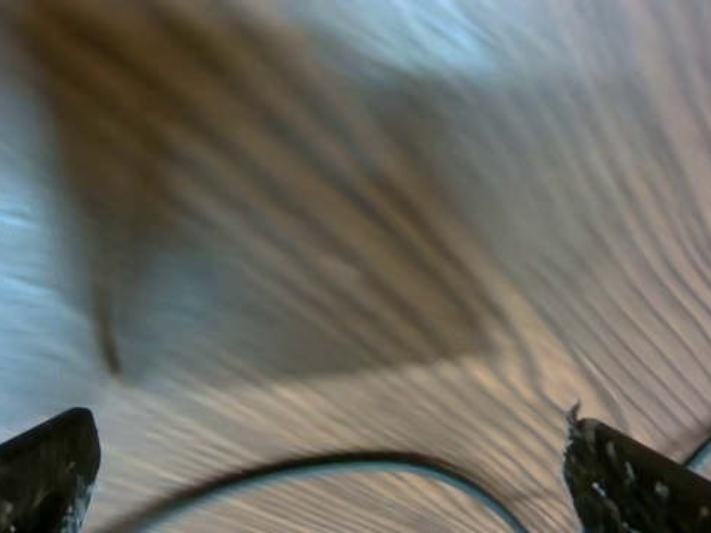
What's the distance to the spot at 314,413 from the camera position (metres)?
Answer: approx. 0.123 m
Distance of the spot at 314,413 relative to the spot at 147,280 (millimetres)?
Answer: approx. 56 mm
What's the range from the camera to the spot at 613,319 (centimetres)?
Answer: approx. 12.4 cm
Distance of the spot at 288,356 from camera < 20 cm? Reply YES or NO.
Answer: YES
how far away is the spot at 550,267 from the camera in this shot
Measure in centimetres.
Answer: approx. 10.9 cm
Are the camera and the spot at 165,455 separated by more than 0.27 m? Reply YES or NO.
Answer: NO
